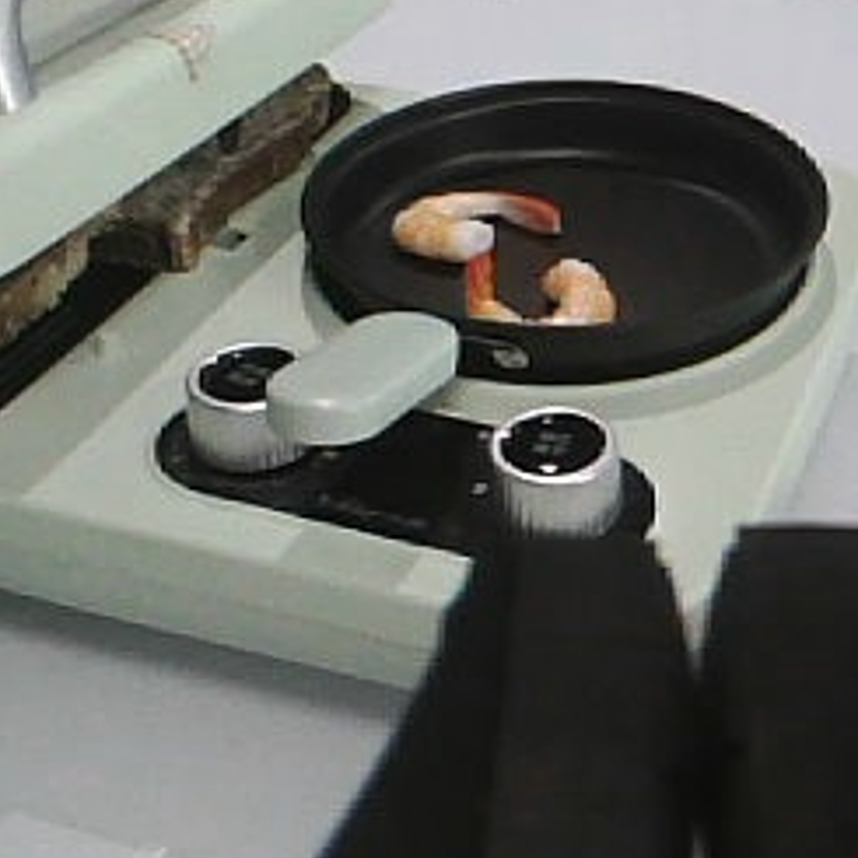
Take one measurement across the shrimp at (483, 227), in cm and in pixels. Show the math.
True size ≈ 5.3 cm
Endpoints: (393, 227), (558, 227)
Size in pixels = 558 - 393 = 165 px
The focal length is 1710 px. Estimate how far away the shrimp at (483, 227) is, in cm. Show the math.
Distance = focal length × true size / size in pixels = 1710 × 5.3 / 165 = 54.9 cm
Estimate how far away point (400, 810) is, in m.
0.083
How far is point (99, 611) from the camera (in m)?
0.442
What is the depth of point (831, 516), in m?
0.518
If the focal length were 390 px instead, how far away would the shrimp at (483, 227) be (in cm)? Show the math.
Distance = focal length × true size / size in pixels = 390 × 5.3 / 165 = 12.5 cm
